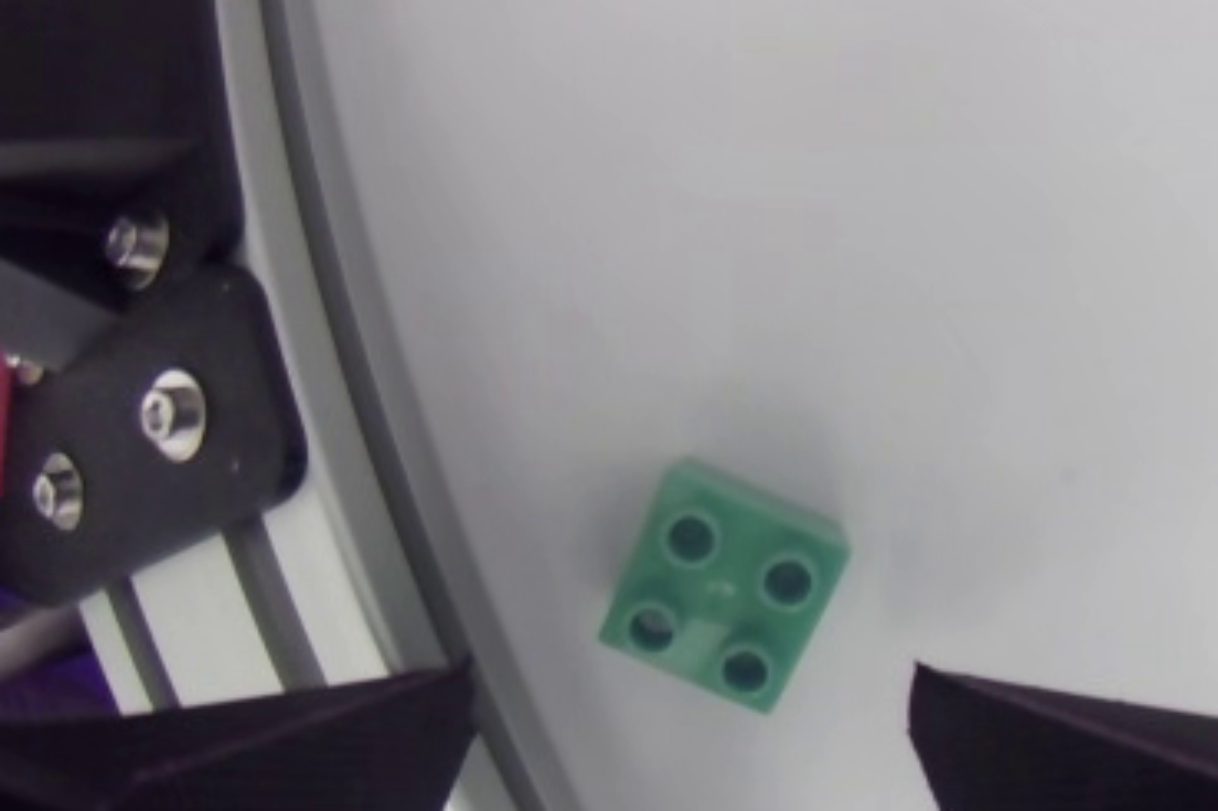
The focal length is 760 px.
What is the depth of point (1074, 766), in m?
0.064
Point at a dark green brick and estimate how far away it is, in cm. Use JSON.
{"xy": [743, 557], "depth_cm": 11.7}
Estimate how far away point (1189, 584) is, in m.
0.127
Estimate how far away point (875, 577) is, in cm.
13.4
